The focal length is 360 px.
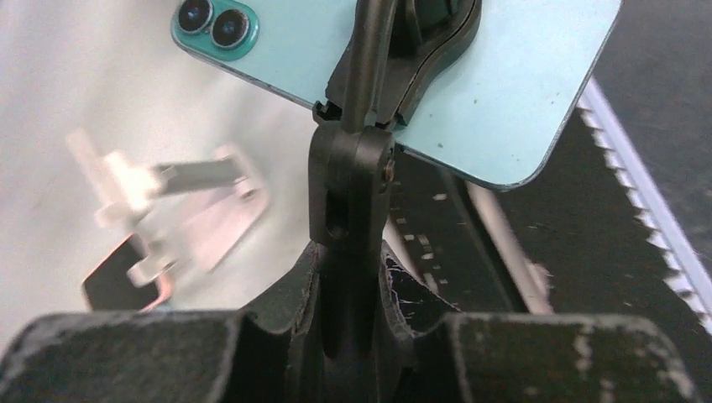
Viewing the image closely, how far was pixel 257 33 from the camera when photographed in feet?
0.459

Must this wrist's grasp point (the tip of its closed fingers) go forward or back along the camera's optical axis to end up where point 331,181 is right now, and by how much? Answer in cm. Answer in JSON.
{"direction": "back", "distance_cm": 6.0}

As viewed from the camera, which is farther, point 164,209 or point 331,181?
point 164,209

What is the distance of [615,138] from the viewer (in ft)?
0.582

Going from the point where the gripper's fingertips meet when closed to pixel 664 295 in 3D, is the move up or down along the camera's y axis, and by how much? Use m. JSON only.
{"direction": "down", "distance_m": 0.028}

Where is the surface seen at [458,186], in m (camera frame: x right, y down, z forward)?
(0.060, -0.009, 0.218)

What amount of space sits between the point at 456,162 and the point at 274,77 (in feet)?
0.244

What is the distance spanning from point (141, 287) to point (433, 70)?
377mm

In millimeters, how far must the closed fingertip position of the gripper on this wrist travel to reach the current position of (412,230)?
94

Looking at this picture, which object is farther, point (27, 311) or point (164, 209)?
point (27, 311)

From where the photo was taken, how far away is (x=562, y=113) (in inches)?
4.23

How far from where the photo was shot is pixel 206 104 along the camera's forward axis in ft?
1.025

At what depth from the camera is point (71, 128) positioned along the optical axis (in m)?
0.419

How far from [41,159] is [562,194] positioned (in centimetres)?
58.8

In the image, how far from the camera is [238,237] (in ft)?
1.011

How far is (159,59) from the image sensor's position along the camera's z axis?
1.101 ft

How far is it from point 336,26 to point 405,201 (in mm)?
129

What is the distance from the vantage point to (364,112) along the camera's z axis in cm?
9.0

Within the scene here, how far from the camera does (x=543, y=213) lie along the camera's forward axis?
7.69 inches

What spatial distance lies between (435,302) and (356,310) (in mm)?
26

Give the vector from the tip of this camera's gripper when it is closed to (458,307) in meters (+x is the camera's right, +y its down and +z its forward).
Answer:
(0.065, 0.049, 0.077)

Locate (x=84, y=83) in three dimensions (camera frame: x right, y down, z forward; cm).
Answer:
(-30.6, -13.3, 39.8)

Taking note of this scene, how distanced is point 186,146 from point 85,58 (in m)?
0.190

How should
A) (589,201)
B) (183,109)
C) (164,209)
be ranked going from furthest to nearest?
(164,209), (183,109), (589,201)

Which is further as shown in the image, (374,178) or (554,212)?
(554,212)

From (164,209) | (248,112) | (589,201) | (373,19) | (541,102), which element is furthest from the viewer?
(164,209)

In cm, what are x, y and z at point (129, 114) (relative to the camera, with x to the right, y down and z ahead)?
(-23.4, -9.0, 36.5)
